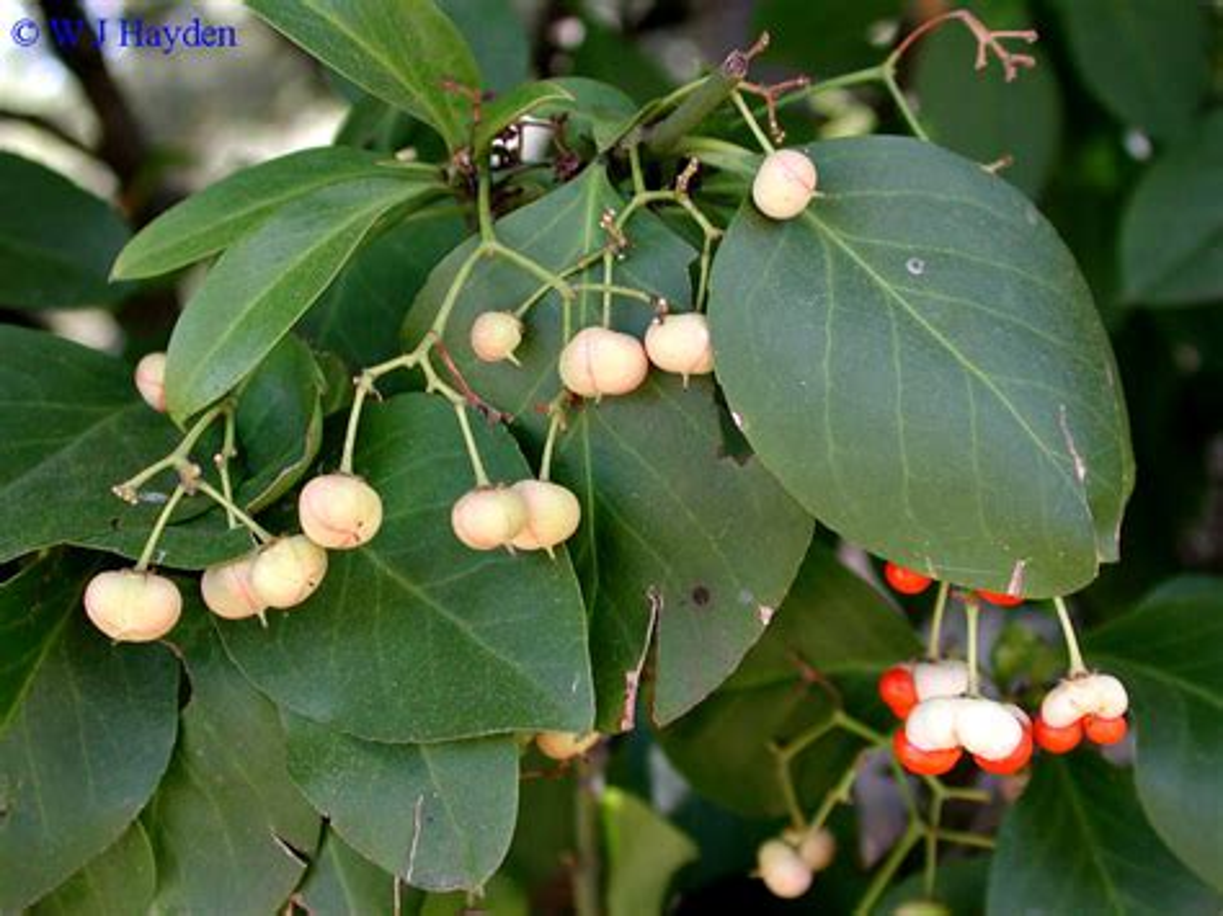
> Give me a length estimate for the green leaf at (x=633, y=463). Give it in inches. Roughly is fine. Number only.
2
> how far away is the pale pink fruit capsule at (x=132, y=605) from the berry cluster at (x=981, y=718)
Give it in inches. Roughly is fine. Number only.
4
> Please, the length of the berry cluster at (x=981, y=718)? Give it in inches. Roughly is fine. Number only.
1
